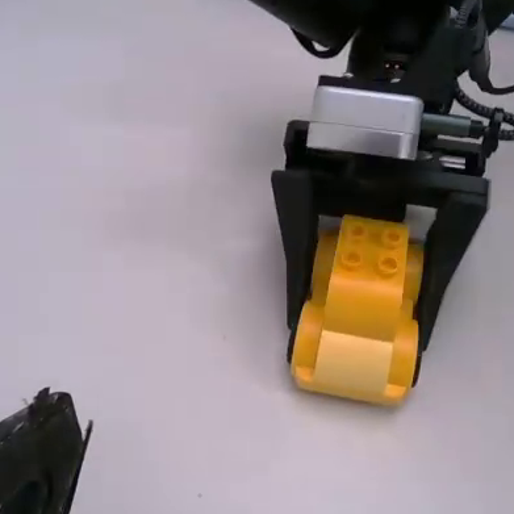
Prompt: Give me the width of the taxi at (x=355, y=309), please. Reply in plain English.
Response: The width of the taxi at (x=355, y=309) is 5.0 cm.

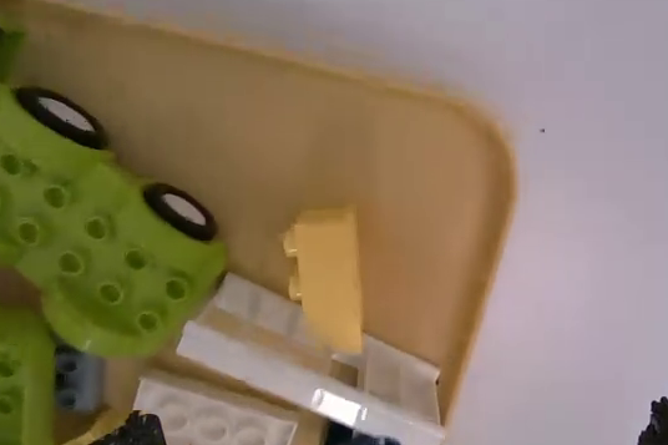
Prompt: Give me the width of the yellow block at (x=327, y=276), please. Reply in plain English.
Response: The width of the yellow block at (x=327, y=276) is 2.6 cm.

